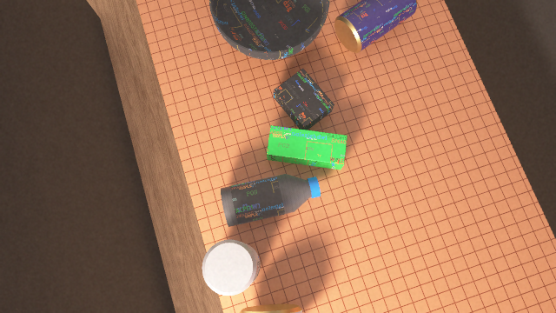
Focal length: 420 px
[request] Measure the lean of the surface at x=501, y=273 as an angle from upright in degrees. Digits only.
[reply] 90
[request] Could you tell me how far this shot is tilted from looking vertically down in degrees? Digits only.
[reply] 13
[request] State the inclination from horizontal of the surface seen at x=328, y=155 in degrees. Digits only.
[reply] 0
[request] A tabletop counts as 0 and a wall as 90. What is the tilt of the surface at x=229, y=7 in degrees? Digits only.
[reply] 47
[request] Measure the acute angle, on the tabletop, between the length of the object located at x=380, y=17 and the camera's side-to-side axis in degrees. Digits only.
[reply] 36
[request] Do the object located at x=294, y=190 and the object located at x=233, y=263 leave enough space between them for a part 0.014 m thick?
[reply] Yes.
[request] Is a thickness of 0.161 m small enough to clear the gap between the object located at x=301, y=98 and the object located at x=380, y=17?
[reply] No.
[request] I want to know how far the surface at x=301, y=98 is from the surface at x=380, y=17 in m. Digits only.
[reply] 0.175
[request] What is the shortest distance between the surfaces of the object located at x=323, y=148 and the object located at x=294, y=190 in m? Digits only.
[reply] 0.022
